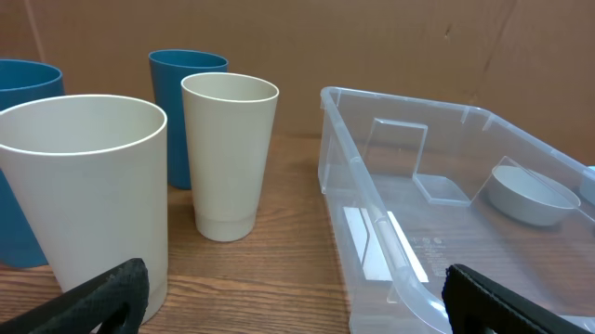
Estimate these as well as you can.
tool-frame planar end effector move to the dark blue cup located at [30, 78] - 23.7 cm left and 2.7 cm up
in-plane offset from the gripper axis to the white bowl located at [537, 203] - 30.3 cm right and 13.5 cm down
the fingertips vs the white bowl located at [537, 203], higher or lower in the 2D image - lower
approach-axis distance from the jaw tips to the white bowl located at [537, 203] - 25.0 cm
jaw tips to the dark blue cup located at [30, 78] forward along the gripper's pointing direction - 20.0 cm
